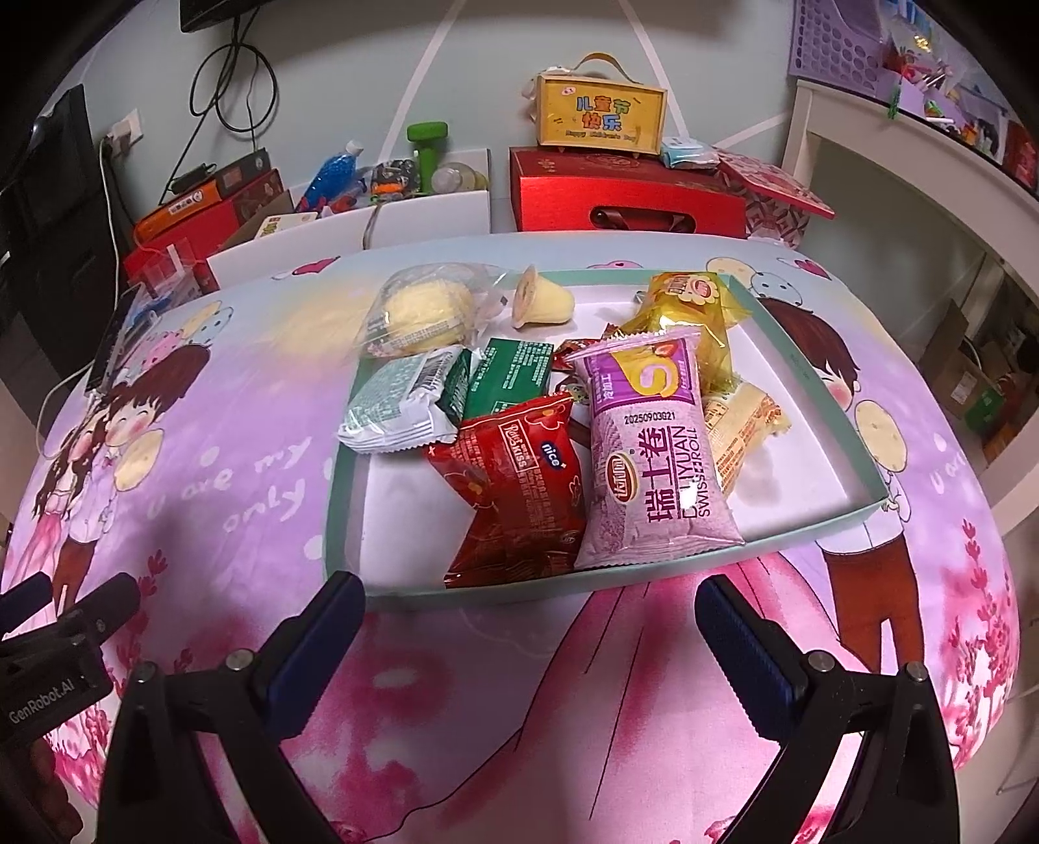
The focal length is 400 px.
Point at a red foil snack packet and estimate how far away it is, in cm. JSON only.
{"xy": [519, 493], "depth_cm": 15.1}
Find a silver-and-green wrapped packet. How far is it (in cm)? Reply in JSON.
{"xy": [402, 409], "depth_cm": 16.2}
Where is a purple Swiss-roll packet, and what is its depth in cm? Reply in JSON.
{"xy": [656, 461], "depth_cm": 13.9}
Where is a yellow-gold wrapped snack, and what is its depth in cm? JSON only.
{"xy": [695, 305], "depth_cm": 18.1}
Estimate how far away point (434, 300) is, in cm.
21.3
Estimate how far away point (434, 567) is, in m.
0.180
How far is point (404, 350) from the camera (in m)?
0.223
